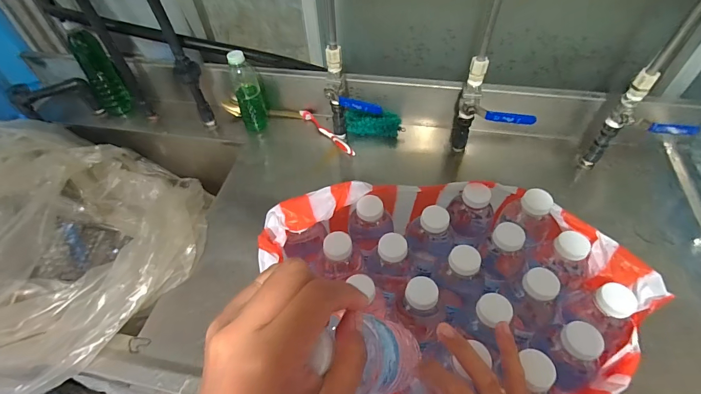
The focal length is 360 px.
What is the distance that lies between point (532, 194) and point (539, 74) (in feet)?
1.51

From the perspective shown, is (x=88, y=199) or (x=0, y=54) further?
(x=0, y=54)

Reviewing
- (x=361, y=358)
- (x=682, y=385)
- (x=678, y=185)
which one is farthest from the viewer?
(x=678, y=185)

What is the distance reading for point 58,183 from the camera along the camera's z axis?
2.094 feet

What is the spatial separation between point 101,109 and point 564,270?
39.64 inches

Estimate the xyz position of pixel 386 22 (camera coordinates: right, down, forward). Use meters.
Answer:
(0.076, -0.374, 0.768)

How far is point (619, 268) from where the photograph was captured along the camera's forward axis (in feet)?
1.20

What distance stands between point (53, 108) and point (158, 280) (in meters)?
0.64

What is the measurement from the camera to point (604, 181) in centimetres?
71.9

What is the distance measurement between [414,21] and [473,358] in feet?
2.21

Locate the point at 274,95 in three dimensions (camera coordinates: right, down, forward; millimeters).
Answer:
(-177, -236, 838)

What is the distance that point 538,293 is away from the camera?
348 mm

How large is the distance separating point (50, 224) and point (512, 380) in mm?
762

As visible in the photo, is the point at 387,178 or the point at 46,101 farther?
the point at 46,101

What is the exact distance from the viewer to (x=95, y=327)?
520mm

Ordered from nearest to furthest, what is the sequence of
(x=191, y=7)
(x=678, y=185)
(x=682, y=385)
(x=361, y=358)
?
1. (x=361, y=358)
2. (x=682, y=385)
3. (x=678, y=185)
4. (x=191, y=7)

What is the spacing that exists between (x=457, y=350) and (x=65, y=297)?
61.3cm

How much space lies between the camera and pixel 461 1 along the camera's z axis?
69.0 centimetres

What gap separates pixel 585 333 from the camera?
1.035ft

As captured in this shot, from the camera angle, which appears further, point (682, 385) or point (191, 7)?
point (191, 7)

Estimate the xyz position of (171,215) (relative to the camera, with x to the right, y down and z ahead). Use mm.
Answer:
(-319, 33, 640)

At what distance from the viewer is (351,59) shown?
843 mm

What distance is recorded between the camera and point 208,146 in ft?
2.89
